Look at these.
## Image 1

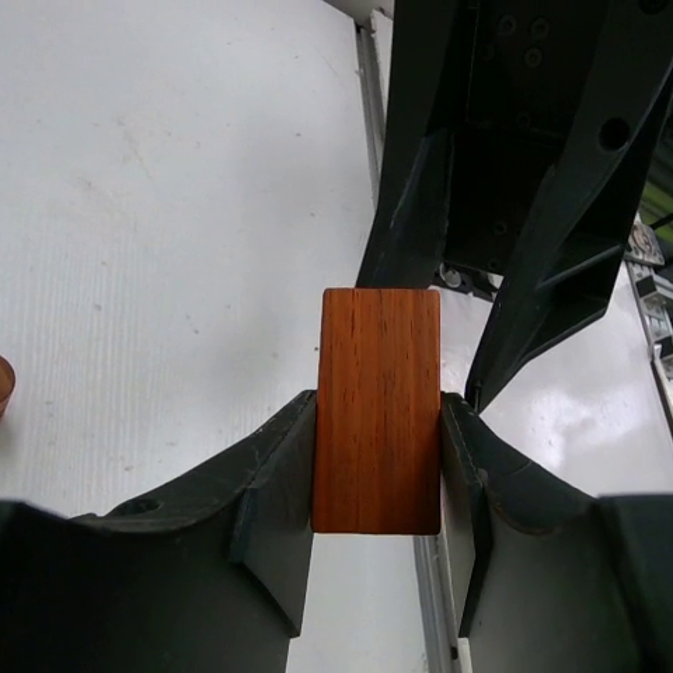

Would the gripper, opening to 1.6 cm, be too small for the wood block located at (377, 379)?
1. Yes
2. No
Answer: 1
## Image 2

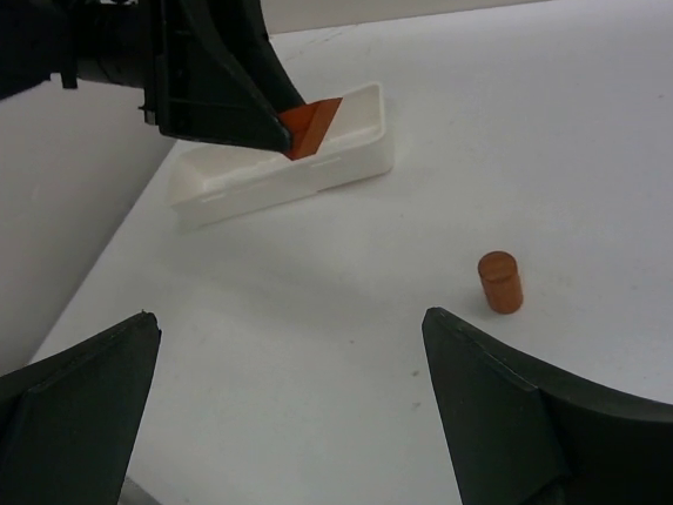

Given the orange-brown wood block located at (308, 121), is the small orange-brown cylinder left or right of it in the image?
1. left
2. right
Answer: 2
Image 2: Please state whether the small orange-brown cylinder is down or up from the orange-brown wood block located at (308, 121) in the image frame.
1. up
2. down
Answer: 2
